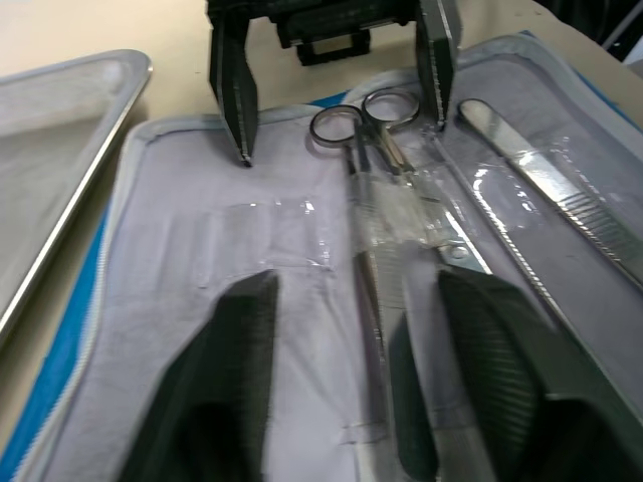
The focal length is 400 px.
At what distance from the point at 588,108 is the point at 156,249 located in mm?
141

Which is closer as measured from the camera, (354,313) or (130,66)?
(354,313)

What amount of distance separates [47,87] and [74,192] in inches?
4.84

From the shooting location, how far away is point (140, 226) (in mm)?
130

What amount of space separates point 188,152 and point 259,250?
2.36 inches

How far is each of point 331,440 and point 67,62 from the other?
0.798 feet

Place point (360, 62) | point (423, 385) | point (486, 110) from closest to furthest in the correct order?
point (423, 385)
point (486, 110)
point (360, 62)

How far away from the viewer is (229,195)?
13.6cm

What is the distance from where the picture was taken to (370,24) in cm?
17.5

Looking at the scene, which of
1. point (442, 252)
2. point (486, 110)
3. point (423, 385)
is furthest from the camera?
point (486, 110)

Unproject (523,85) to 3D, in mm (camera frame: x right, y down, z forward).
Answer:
(70, -53, 137)

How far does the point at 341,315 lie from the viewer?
10.1 cm

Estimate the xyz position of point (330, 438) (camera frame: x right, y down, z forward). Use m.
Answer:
(0.002, 0.043, 0.084)

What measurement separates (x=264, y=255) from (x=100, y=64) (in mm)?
172

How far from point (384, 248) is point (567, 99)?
3.18 inches

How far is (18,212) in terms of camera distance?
16.9 cm

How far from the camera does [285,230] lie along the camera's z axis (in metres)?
0.123

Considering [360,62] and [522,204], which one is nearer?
[522,204]

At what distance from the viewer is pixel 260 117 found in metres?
0.163

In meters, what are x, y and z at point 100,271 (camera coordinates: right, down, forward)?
(-0.066, 0.010, 0.117)

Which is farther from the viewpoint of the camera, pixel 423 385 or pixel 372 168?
pixel 372 168

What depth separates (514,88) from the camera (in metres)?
0.138

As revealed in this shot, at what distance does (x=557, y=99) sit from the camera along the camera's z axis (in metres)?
0.129
